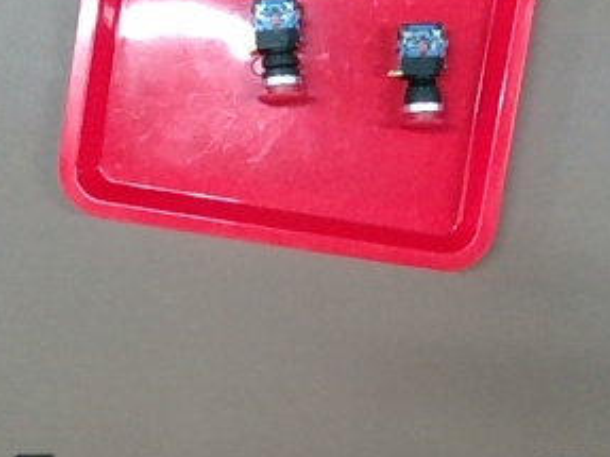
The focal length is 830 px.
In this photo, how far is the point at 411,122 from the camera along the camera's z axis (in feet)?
2.094

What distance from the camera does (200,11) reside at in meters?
0.634

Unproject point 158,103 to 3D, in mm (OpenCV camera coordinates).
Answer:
(-113, -98, 643)

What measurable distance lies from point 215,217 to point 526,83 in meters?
0.264

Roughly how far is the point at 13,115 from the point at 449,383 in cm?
40.4

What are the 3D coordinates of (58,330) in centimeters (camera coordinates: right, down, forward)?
(-19.5, 8.0, 66.8)

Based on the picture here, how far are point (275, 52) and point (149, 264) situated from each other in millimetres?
195

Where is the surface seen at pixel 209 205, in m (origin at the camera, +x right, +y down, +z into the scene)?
(-0.073, -0.019, 0.645)

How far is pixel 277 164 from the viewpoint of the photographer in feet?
2.126

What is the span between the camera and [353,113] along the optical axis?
642 millimetres

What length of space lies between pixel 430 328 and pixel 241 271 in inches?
6.24

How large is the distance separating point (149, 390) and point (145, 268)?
98 mm

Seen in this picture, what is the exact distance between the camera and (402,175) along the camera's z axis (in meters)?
0.648

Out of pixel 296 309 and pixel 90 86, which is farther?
pixel 296 309

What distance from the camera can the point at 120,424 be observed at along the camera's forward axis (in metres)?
0.677

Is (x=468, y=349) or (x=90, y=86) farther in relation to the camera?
(x=468, y=349)

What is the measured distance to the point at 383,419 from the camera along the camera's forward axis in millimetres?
674

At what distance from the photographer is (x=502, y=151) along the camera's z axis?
0.621 metres

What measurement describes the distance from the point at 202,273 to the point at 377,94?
0.197 meters

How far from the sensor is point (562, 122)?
2.104ft
